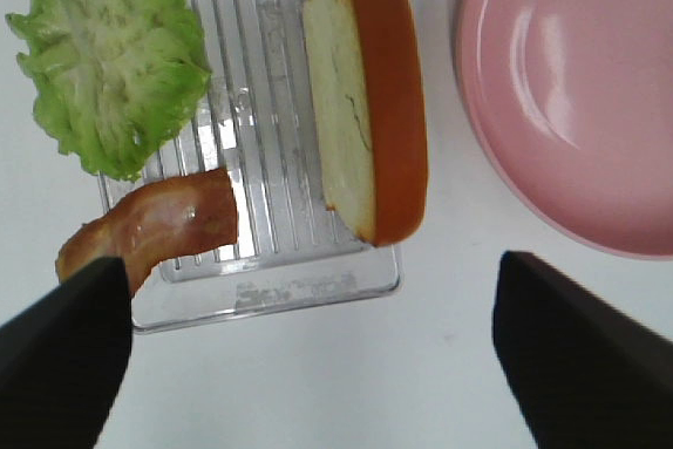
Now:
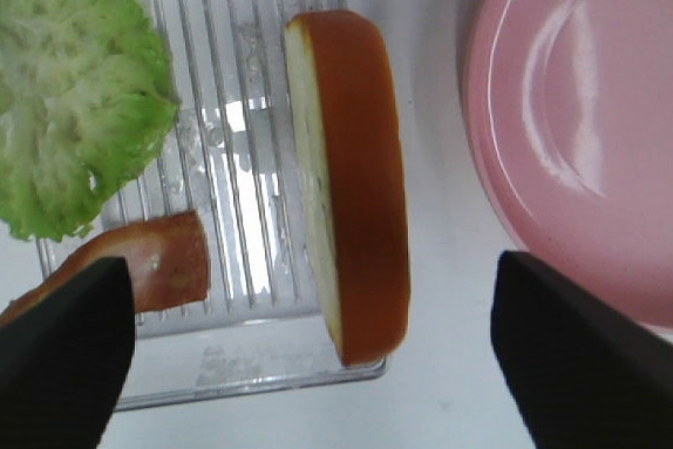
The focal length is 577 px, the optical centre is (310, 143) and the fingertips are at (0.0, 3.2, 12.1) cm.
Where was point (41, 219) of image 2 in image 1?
[103, 160]
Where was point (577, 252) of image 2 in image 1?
[558, 195]
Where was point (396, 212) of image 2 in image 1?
[419, 123]
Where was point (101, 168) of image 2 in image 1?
[145, 127]
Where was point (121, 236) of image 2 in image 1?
[161, 188]
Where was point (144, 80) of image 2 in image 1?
[182, 50]
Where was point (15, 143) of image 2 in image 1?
[82, 94]
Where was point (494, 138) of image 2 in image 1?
[484, 97]
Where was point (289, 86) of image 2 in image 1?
[307, 54]
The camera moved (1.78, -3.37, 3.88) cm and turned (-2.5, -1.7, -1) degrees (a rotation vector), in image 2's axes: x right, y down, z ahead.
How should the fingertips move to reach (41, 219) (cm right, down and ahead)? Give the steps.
In image 1: (103, 160)
Lens distortion: small
Corrected for the turn = (103, 160) rotated by (2.5, 1.7, 1) degrees = (122, 131)
Disparity in y = 131 − 219 = -88 px
Pixels from centre = 131 − 143 = -12 px
Depth = (focal length × move down − pixels from centre × move ahead) / disparity = (577 × (-3.37) − (-12) × 3.88) / (-88) = (-1944.49 − (-46.56)) / (-88) = -1897.93 / (-88) = 21.6 cm
Right of the camera = (x − centre x) × depth / focal length = (41 − 310) × 21.6 / 577 = -10.1 cm
Down from the camera = (y − centre y) × depth / focal length = (219 − 143) × 21.6 / 577 = 2.8 cm
Offset = (right, down, depth) − fingertips = (-10.1, 2.8, 21.6) − (0.0, 3.2, 12.1) = (-10.1, -0.4, 9.5) cm
If I closed now, would that point be between the fingertips? no
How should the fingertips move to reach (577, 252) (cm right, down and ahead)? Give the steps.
In image 1: (558, 195)
Lens distortion: small
Corrected for the turn = (558, 195) rotated by (2.5, 1.7, 1) degrees = (577, 175)
Disparity in y = 175 − 252 = -77 px
Pixels from centre = 175 − 143 = 32 px
Depth = (focal length × move down − pixels from centre × move ahead) / disparity = (577 × (-3.37) − 32 × 3.88) / (-77) = (-1944.49 − 124.16) / (-77) = -2068.65 / (-77) = 26.9 cm
Right of the camera ≈ 12.2 cm
Down from the camera ≈ 5.0 cm
Offset = (right, down, depth) − fingertips = (12.2, 5.0, 26.9) − (0.0, 3.2, 12.1) = (12.2, 1.8, 14.8) cm
If I closed now, would that point be between the fingertips? no
